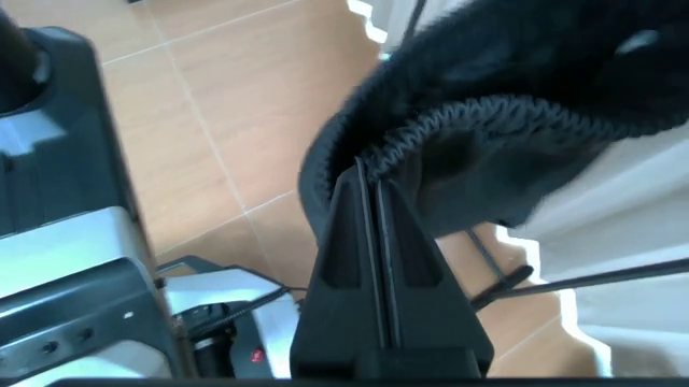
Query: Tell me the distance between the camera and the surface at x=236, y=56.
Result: 4.9 feet
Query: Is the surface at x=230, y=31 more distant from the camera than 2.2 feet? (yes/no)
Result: yes
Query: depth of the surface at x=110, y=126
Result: 1.3 feet
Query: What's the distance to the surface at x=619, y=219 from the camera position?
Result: 2.9 feet
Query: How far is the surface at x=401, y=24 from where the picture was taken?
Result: 4.5 feet
